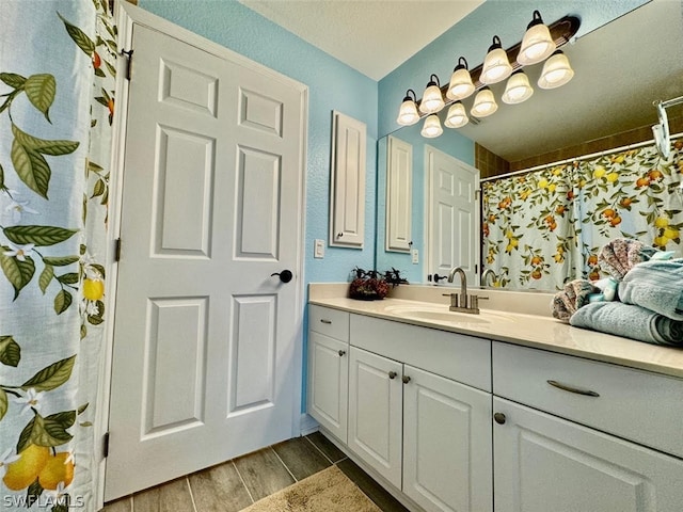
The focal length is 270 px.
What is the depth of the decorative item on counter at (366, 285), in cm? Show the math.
Edges: (348, 286), (390, 286)
Real size ≈ 26.9 cm
Size in the image = 390 − 348 = 42 px
Depth = focal length × real size ÷ size in the image = 270 × 26.9 ÷ 42 = 172.9 cm
